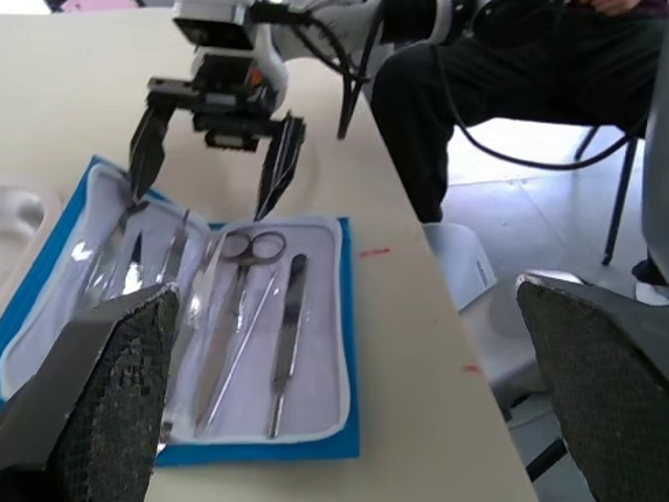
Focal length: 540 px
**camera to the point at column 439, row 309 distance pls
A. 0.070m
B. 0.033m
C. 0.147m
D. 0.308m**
D.

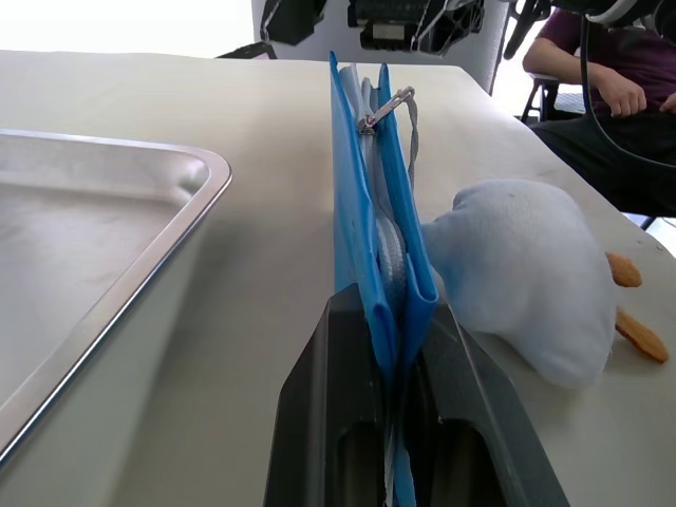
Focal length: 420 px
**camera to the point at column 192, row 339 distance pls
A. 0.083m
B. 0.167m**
B.

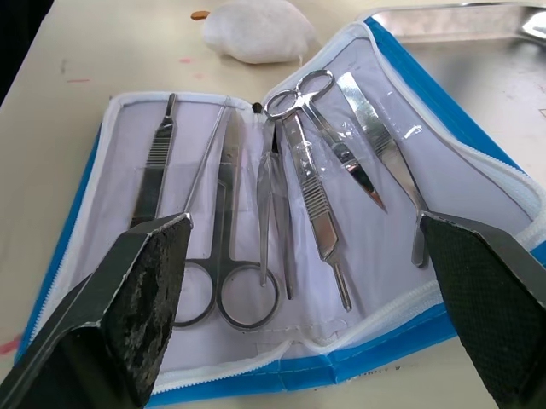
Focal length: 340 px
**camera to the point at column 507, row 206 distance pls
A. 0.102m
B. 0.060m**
A.

